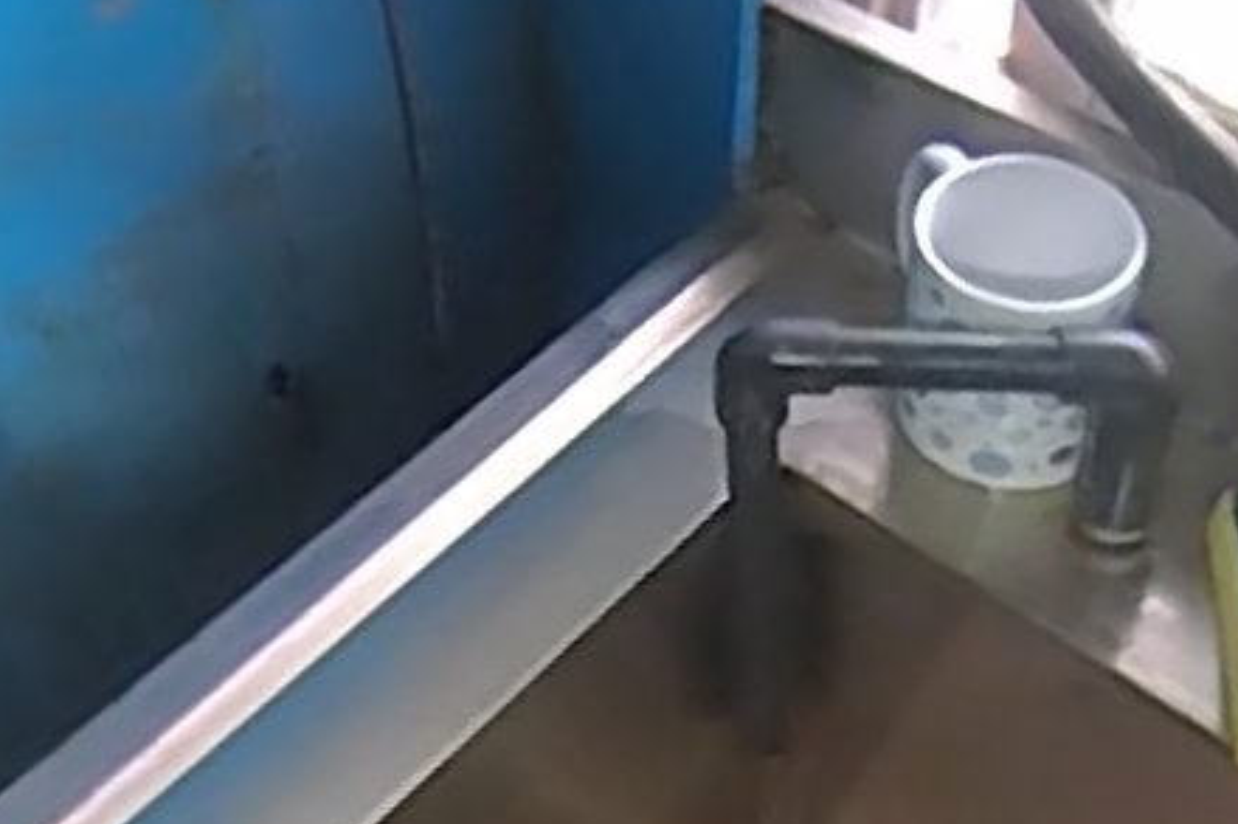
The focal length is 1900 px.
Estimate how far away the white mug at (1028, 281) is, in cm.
68.2
